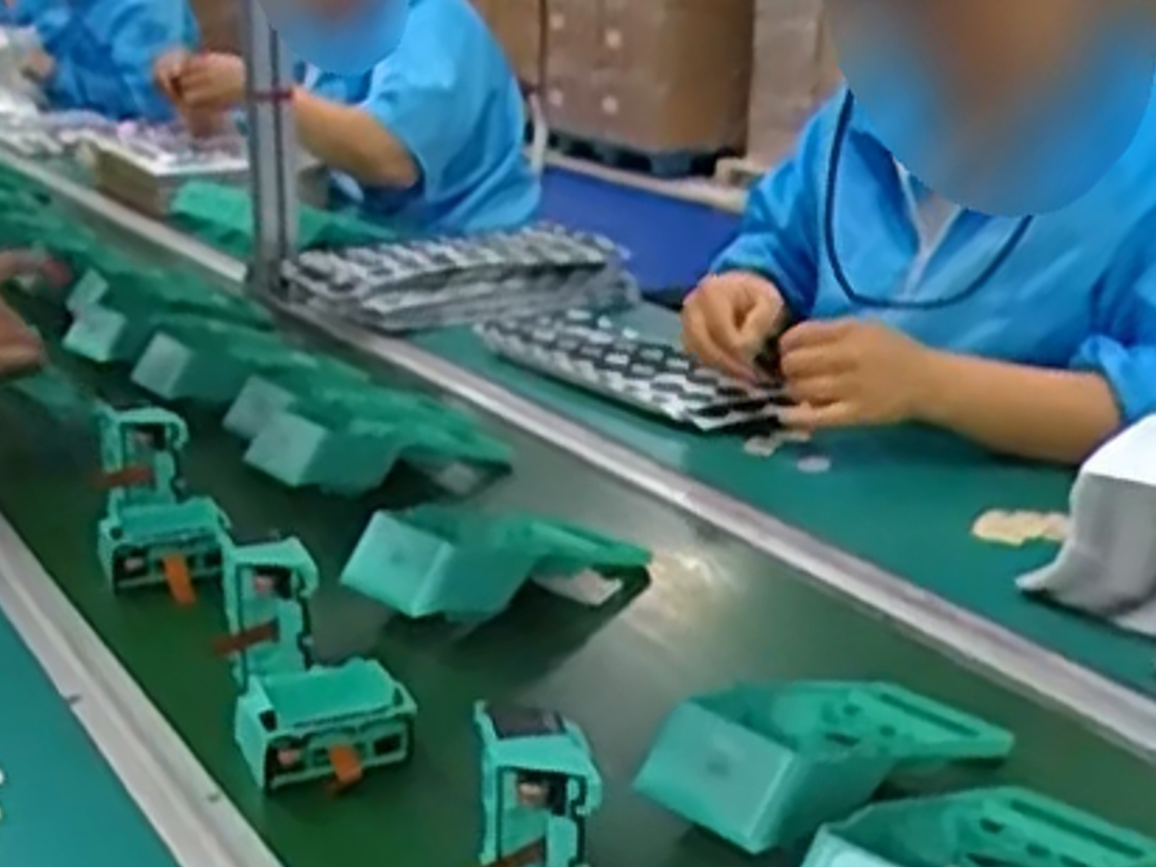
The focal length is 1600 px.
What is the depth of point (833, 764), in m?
0.718
